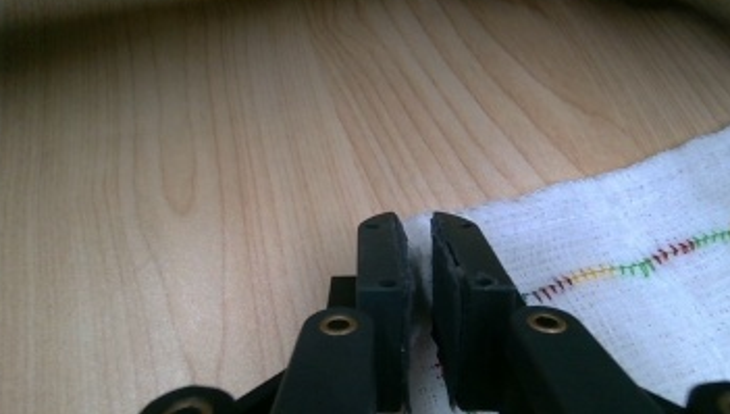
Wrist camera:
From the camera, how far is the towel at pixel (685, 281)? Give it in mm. about 116 millimetres
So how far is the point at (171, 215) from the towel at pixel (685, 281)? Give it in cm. about 13.6 centimetres
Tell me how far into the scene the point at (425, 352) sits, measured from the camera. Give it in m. about 0.087 metres
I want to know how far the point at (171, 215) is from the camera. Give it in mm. about 118 millimetres
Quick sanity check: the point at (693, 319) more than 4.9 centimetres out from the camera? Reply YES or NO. YES
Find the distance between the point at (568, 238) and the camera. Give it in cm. about 12.1 centimetres
